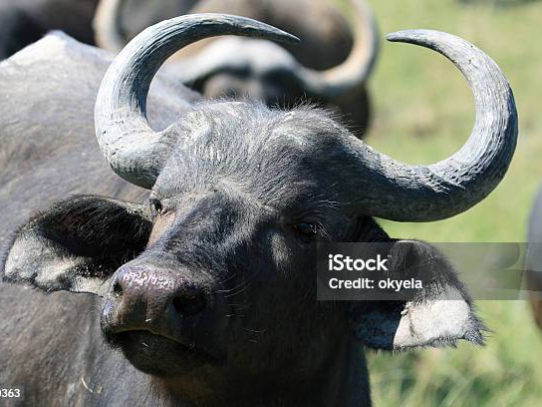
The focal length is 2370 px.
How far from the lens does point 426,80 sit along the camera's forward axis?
122ft

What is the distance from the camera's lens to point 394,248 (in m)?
8.87

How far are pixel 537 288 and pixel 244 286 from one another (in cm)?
842

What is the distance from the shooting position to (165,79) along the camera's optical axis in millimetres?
12771

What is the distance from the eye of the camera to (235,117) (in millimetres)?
8968

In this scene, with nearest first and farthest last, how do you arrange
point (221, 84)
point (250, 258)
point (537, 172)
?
point (250, 258), point (221, 84), point (537, 172)

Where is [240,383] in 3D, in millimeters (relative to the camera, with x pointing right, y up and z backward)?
(-109, -647, -8539)

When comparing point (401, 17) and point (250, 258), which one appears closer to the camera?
point (250, 258)

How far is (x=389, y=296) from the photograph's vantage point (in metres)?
8.85

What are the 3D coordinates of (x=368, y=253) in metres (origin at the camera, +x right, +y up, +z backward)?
(0.37, -0.19, -8.99)

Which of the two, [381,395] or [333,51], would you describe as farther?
[333,51]

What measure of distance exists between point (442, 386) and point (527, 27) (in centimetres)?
2636

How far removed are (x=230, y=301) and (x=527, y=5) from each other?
38248 mm

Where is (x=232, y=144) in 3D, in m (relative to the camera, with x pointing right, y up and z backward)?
(-0.14, 0.22, -8.68)

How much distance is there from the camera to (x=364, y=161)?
8.77 m

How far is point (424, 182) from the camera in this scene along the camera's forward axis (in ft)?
28.5

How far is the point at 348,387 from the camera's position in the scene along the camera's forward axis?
9.77 metres

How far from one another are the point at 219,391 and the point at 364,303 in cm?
79

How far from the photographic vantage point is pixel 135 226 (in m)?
9.24

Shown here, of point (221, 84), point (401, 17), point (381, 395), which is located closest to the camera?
point (381, 395)

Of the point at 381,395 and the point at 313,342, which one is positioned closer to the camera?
the point at 313,342

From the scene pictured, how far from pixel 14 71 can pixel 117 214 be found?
127 inches

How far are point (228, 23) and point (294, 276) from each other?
1174 millimetres
